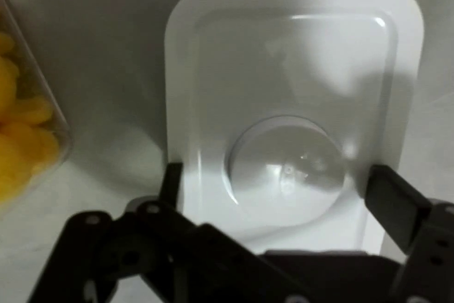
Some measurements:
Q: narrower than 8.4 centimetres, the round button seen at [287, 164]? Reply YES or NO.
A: YES.
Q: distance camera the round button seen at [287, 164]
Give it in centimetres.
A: About 15.5 centimetres.
